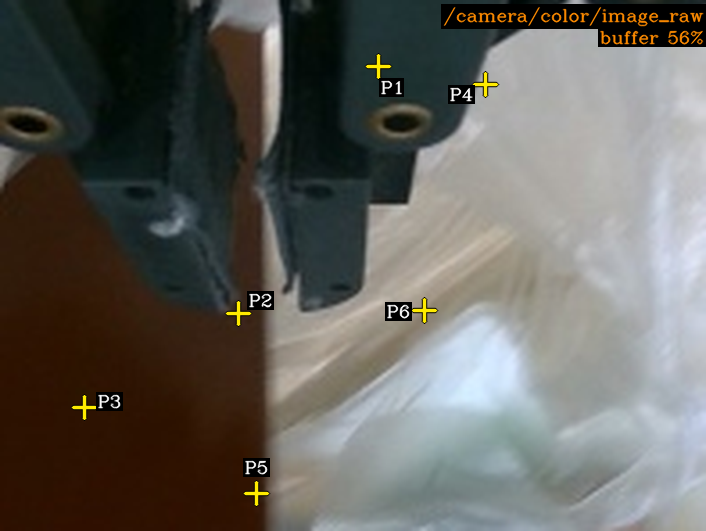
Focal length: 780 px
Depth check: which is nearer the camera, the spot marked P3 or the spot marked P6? the spot marked P3
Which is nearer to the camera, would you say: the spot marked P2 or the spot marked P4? the spot marked P2
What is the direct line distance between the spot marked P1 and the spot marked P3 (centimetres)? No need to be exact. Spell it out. seven centimetres
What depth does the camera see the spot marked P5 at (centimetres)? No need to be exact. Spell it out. eleven centimetres
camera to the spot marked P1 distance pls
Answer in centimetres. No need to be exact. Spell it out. six centimetres
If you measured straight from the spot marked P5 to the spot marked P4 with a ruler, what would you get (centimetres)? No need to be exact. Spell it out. twelve centimetres
